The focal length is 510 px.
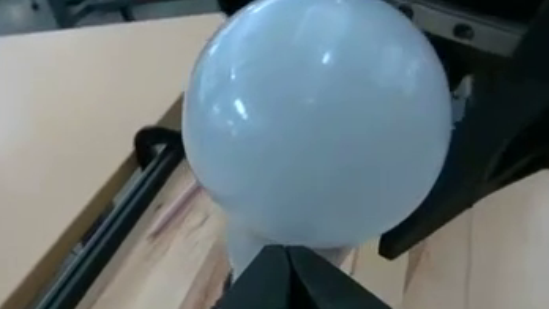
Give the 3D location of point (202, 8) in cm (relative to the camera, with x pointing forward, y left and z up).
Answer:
(264.7, 37.4, 74.9)

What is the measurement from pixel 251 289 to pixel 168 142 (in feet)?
1.882

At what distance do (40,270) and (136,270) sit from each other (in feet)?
0.365

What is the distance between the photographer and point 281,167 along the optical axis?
0.360 ft

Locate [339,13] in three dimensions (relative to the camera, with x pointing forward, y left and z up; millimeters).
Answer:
(111, -14, 30)

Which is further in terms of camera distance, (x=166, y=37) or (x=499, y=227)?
(x=166, y=37)

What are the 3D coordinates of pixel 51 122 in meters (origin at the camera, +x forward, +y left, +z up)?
(0.795, 0.357, 0.052)

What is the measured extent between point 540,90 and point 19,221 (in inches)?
23.16

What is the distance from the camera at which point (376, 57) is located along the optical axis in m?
0.108

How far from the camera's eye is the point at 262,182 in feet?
0.364

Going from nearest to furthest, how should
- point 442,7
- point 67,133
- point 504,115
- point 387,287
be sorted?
point 504,115 → point 442,7 → point 387,287 → point 67,133

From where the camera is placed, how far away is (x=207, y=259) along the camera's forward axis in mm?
483

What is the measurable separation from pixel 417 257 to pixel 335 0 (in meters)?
0.365

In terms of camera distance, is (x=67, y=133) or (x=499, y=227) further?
(x=67, y=133)

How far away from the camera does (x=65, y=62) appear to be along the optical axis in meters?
1.025

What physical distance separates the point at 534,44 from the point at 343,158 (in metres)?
0.067

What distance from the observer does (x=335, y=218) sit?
0.116 meters

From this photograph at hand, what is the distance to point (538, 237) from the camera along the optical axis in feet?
1.425

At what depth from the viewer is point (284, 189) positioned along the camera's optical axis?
111mm

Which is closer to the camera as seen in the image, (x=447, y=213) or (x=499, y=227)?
(x=447, y=213)

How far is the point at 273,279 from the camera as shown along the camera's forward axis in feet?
0.277

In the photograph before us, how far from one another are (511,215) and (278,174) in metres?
0.410

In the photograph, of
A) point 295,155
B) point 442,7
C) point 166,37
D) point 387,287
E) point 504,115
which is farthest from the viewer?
point 166,37
